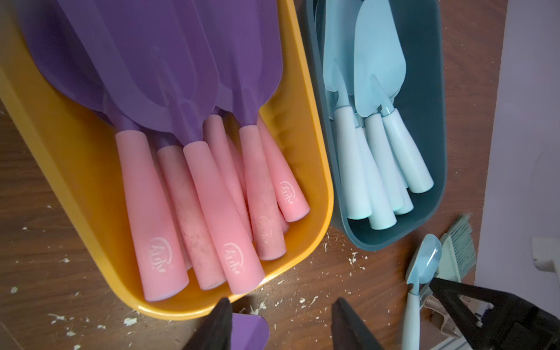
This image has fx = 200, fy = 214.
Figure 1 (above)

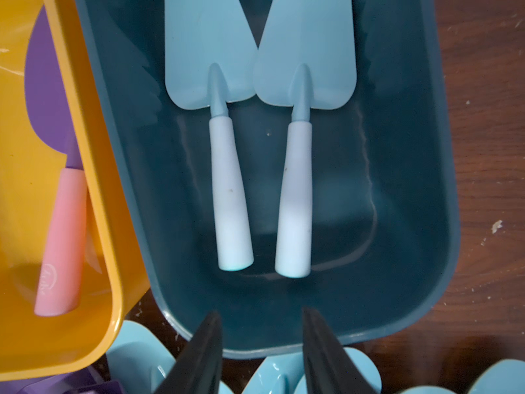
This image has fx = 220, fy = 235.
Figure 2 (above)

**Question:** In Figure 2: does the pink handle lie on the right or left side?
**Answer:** left

